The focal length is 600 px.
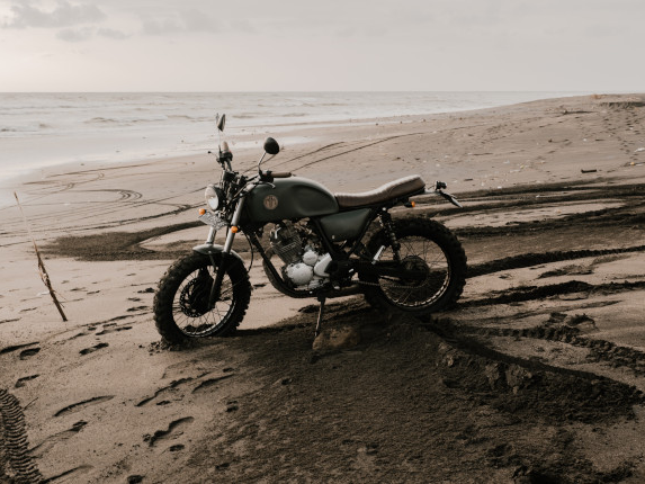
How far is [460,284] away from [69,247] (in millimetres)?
5217

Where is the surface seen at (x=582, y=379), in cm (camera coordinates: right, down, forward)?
(132, 70, 307)

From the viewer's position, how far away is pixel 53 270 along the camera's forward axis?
6.39 metres

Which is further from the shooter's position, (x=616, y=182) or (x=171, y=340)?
(x=616, y=182)

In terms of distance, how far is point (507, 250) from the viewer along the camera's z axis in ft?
19.1

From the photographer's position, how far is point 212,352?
4.06 metres

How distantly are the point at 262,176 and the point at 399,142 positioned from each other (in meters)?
11.0

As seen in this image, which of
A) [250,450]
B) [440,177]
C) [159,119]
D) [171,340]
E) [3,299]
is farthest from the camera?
[159,119]

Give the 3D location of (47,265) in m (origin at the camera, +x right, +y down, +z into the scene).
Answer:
(-3.06, 0.26, 6.68)

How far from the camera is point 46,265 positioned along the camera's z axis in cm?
667

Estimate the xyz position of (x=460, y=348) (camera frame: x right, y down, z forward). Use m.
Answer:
(0.84, 0.64, 3.65)

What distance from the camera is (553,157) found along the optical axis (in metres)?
11.4

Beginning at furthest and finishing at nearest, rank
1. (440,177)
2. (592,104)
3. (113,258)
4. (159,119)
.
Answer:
(159,119) → (592,104) → (440,177) → (113,258)

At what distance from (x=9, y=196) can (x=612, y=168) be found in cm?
1077

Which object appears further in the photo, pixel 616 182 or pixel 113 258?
pixel 616 182

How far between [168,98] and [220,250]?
207 feet

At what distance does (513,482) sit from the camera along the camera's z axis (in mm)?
2444

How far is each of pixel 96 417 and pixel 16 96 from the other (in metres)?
78.0

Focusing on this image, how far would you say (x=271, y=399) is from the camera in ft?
11.0

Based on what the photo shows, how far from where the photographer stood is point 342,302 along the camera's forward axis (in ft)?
15.9

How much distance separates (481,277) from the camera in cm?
514

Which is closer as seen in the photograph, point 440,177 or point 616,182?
point 616,182

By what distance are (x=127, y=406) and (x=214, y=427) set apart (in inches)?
24.7
